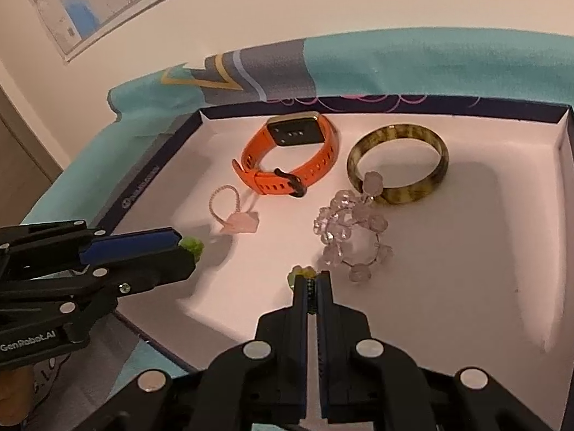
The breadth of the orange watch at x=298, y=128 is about 6.8 cm.
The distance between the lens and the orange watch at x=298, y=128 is 23.2 cm.
